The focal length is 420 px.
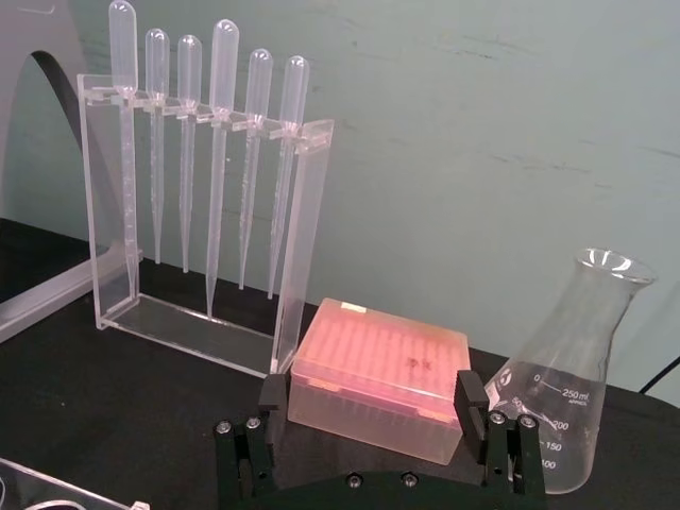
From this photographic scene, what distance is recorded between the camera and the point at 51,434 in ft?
0.80

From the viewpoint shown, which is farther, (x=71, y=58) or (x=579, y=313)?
(x=71, y=58)

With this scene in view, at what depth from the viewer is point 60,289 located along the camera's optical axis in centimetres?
35.4

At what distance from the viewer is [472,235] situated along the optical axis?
66.5cm

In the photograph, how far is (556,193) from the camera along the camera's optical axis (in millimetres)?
616

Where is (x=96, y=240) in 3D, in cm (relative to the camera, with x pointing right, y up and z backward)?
(-17.9, 1.1, -30.5)

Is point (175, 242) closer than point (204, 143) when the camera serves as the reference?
No

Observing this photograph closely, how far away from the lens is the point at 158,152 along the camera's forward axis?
0.28 m

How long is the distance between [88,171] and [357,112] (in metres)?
0.43

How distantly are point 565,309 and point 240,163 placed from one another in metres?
0.57

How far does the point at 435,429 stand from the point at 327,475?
0.230ft

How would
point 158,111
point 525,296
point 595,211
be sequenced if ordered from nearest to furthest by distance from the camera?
point 158,111 → point 595,211 → point 525,296

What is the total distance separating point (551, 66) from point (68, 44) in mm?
548

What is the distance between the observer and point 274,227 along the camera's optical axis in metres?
0.28

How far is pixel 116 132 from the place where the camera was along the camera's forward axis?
28.0 cm

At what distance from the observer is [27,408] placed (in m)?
0.26

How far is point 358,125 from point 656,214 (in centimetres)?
45.1

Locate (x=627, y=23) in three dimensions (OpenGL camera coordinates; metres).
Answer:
(0.358, 0.288, -0.516)

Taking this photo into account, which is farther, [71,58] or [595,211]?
[595,211]

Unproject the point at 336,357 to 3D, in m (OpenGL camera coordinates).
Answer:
(-0.002, -0.066, -0.271)

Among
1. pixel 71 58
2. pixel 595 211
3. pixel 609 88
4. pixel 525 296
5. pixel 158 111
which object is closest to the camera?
pixel 158 111

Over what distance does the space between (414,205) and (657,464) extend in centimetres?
44.6

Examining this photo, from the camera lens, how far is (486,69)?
56.8 centimetres
